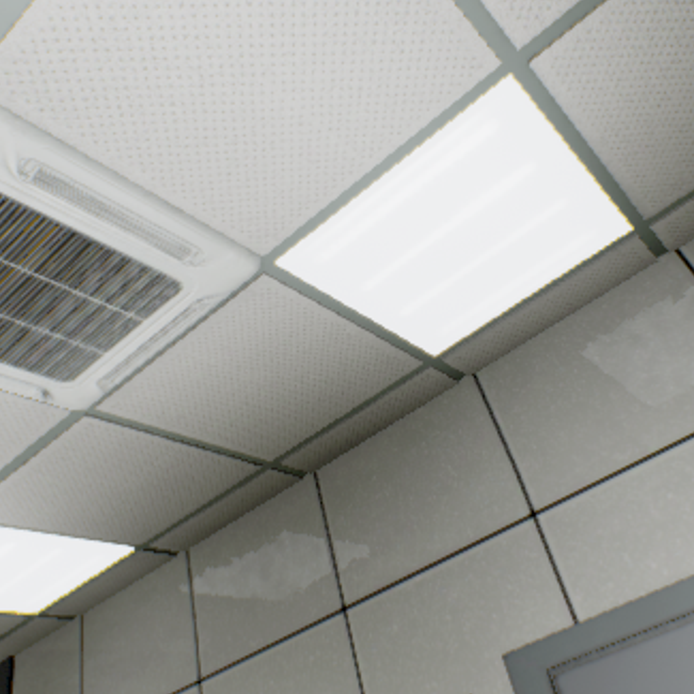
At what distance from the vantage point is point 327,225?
7.12 feet

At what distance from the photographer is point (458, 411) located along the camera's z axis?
310cm

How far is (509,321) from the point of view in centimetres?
282

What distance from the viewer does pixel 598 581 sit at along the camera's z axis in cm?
247

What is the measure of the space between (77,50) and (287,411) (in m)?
1.79

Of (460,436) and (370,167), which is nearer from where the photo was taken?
(370,167)

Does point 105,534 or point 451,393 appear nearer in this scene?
point 451,393

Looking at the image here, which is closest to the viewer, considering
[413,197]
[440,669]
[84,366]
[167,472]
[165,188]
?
[165,188]

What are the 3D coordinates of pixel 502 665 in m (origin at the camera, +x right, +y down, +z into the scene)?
(0.58, 1.17, 2.60)

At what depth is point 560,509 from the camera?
8.67ft

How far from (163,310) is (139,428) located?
0.84 m

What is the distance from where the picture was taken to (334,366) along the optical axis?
282cm

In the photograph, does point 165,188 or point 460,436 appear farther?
point 460,436

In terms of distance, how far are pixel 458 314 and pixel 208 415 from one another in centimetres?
112

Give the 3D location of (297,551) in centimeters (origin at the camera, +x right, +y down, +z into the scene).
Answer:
(-23, 99, 345)

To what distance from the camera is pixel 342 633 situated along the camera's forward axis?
3.12 m

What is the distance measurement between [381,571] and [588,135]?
2026 millimetres

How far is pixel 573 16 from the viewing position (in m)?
1.74

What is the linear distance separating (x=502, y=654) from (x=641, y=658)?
0.51 metres

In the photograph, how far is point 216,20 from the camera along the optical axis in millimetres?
1563

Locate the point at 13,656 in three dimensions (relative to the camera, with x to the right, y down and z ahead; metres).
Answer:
(-2.18, 2.02, 4.76)

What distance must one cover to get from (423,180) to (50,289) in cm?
118

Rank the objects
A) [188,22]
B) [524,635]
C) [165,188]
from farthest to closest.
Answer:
[524,635] > [165,188] > [188,22]
